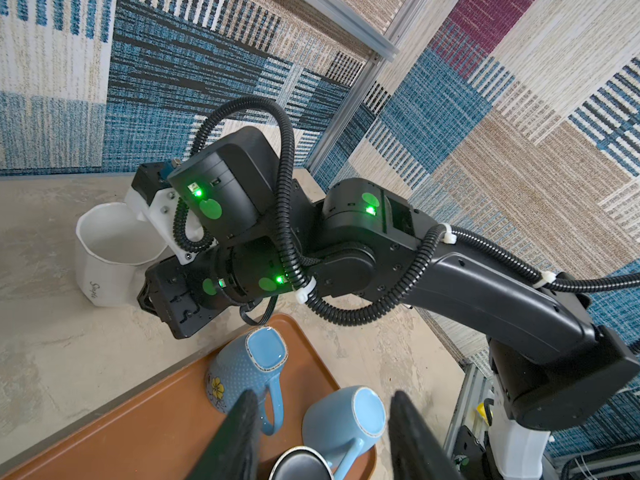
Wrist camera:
Q1. On screen, must the brown tray seen at 126,460 move down or up to reach the blue mug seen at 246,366?
A. down
B. up
A1. B

Q2. Will the fingertips go beyond the brown tray seen at 126,460 if the gripper is pushed forward 7.1 inches?
A. No
B. Yes
A2. B

Q3. Should the blue mug go left or right, in this view, to end up in line with the gripper?
A. right
B. left
A3. A

Q4. For the blue mug to end up at the brown tray seen at 126,460, does it shift right or left?
A. left
B. right
A4. A

